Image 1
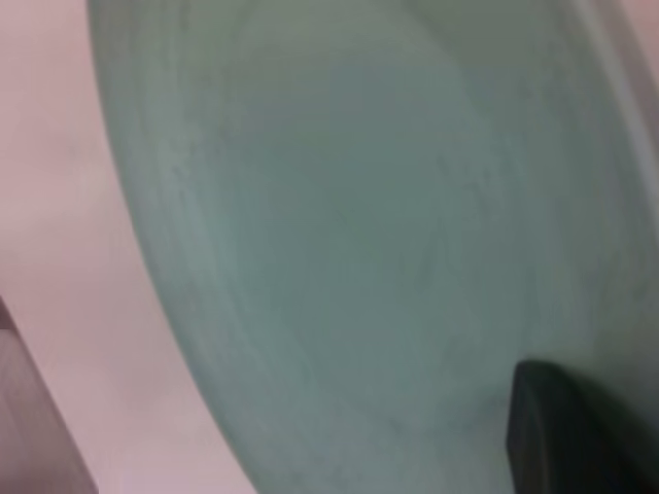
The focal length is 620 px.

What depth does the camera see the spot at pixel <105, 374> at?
0.332 m
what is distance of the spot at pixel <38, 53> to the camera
0.411 m
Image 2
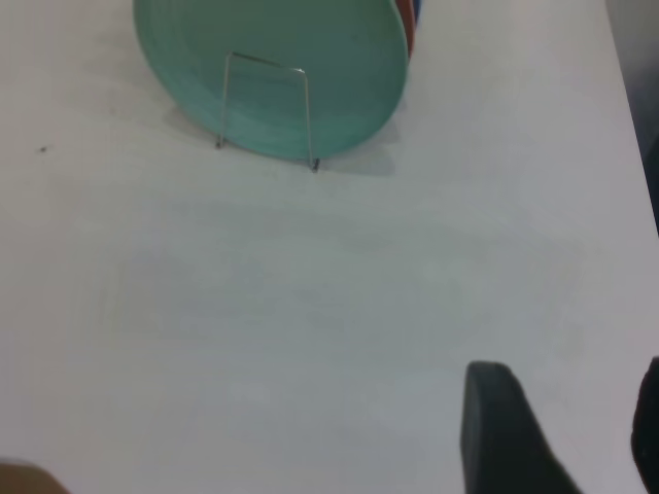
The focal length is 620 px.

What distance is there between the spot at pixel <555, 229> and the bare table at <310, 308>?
0.220 m
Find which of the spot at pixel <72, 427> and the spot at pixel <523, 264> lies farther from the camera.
the spot at pixel <523, 264>
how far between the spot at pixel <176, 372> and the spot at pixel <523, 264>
0.283 m
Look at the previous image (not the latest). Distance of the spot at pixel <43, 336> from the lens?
0.344 m
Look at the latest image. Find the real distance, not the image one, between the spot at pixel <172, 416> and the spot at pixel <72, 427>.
0.064 m
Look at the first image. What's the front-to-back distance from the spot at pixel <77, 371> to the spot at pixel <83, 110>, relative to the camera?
0.054 m
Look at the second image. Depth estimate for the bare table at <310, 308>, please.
0.473 m
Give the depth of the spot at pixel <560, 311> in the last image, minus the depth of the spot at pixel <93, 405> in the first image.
0.161 m
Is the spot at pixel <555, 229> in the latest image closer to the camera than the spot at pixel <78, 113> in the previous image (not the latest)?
no
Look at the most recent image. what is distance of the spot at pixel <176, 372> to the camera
0.440 m
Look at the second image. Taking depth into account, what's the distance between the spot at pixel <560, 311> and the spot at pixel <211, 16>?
0.361 m
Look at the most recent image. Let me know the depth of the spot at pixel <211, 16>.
0.507 m
